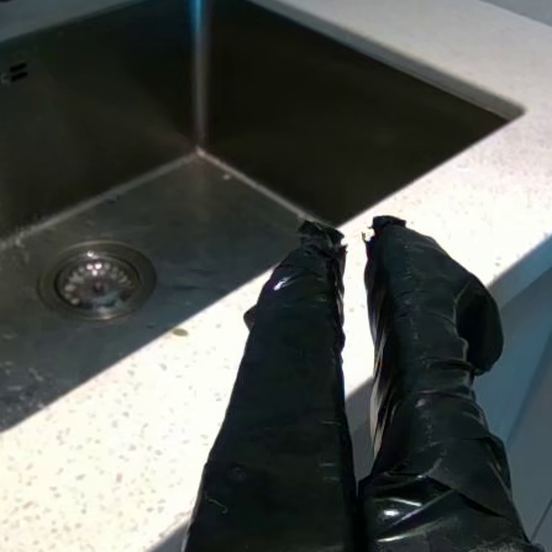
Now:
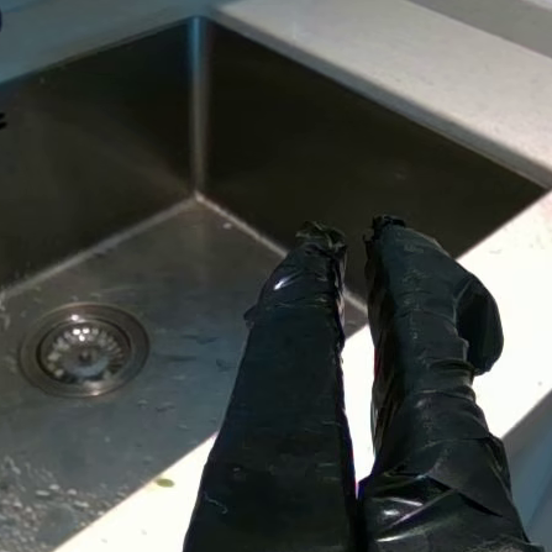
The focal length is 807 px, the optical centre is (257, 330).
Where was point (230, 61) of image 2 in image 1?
[227, 26]
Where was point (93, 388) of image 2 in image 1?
[106, 313]
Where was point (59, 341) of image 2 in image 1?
[74, 274]
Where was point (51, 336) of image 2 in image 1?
[67, 270]
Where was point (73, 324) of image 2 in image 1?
[87, 260]
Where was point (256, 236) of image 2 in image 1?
[253, 185]
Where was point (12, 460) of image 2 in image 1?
[36, 370]
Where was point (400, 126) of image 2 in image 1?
[383, 74]
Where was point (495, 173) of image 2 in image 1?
[464, 107]
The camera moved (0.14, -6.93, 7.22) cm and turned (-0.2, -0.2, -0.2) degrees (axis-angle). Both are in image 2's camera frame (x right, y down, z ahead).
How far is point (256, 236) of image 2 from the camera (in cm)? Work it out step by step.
Match in image 1: (253, 185)
Lens distortion: small
Without the rotation = (253, 185) rotated by (0.2, 0.2, 0.2) degrees = (256, 182)
Parallax in y = 182 − 236 = -54 px
Pixels from centre = 182 − 330 = -148 px
Depth = (focal length × move down − pixels from centre × move ahead) / parallax = (807 × (-6.93) − (-148) × 7.22) / (-54) = (-5592.51 − (-1068.56)) / (-54) = -4523.95 / (-54) = 83.8 cm
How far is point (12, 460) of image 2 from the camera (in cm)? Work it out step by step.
Match in image 1: (36, 370)
Lens distortion: small
Without the rotation = (36, 370) rotated by (0.2, 0.2, 0.2) degrees = (39, 366)
Parallax in y = 366 − 460 = -94 px
Pixels from centre = 366 − 330 = 36 px
Depth = (focal length × move down − pixels from centre × move ahead) / parallax = (807 × (-6.93) − 36 × 7.22) / (-94) = (-5592.51 − 259.92) / (-94) = -5852.43 / (-94) = 62.3 cm
